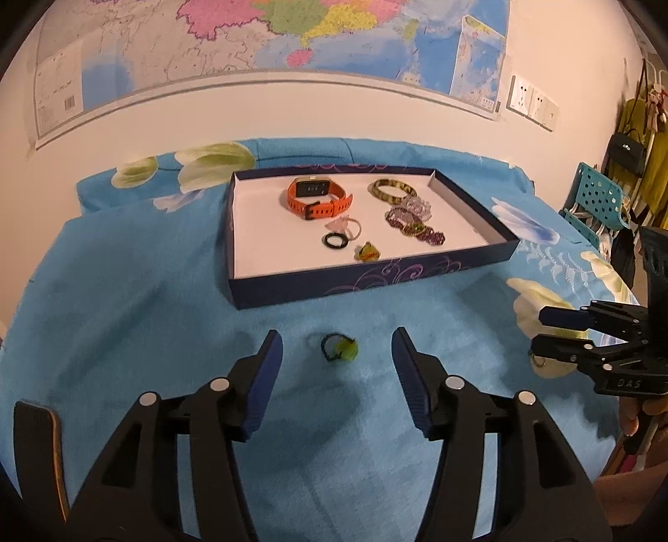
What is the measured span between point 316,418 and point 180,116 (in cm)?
40.7

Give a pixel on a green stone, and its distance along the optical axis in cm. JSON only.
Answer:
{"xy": [340, 348], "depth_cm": 15.7}

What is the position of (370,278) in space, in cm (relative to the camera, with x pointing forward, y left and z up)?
(19.4, -2.6, -0.8)

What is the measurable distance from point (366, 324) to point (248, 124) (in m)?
0.331

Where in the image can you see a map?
(272,42)

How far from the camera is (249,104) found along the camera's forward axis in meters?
0.303

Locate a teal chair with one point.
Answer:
(597, 204)

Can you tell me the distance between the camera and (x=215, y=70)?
9.83 inches

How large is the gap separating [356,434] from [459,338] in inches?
4.20

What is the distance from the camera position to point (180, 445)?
0.320 ft

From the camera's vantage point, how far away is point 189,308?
0.552ft

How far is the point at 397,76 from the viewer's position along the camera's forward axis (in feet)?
1.071

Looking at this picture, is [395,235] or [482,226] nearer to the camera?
[395,235]

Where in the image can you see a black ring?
(334, 241)

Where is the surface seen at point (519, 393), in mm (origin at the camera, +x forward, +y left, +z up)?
(62, -62, -42)

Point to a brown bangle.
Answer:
[392, 189]

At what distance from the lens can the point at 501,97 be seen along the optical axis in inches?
14.89

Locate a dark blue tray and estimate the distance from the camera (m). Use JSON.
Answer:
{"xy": [375, 278], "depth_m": 0.197}

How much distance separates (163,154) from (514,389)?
505mm

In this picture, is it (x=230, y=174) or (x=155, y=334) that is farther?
(x=230, y=174)

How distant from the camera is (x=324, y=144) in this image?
367 millimetres

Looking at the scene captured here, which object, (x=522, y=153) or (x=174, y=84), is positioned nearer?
(x=174, y=84)

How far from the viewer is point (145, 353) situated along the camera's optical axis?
13.4 centimetres
